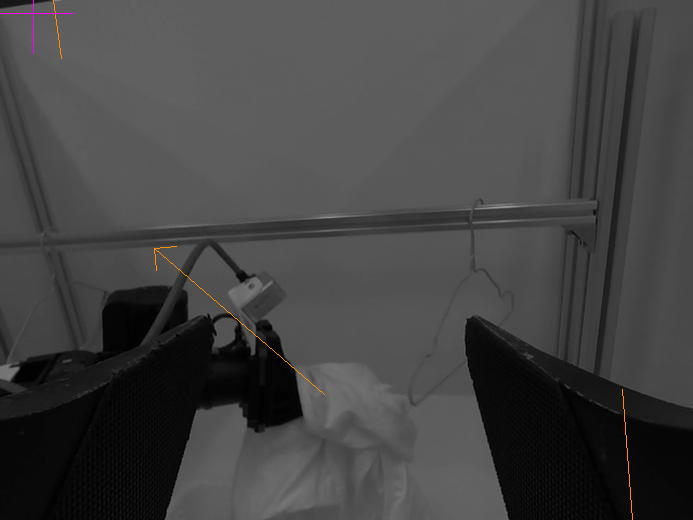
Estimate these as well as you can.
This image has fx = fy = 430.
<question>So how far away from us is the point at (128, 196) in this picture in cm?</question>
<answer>The depth is 98.4 cm.</answer>
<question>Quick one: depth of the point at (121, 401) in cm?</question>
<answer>Depth: 9.0 cm.</answer>
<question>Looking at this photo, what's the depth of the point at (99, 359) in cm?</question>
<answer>About 37.0 cm.</answer>
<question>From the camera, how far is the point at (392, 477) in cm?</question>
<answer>That's 46.6 cm.</answer>
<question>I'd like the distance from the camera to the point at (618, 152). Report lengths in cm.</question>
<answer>It's about 52.0 cm away.</answer>
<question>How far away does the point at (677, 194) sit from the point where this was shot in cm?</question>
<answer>I'd say 52.5 cm.</answer>
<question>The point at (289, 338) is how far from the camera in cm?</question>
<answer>104.2 cm, roughly.</answer>
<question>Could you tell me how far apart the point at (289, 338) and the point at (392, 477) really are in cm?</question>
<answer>That's roughly 60.9 cm.</answer>
